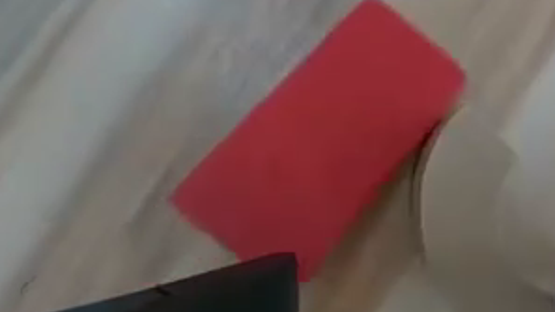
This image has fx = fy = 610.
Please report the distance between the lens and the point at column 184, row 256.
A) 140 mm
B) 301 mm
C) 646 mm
A
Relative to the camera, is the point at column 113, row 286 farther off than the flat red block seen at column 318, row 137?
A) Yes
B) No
A
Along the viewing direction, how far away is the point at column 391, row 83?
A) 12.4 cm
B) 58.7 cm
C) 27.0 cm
A
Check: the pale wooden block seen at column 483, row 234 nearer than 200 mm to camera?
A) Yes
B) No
A
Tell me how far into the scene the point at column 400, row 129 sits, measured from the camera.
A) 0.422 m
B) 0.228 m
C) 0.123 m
C
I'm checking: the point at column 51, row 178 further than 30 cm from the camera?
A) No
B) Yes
A
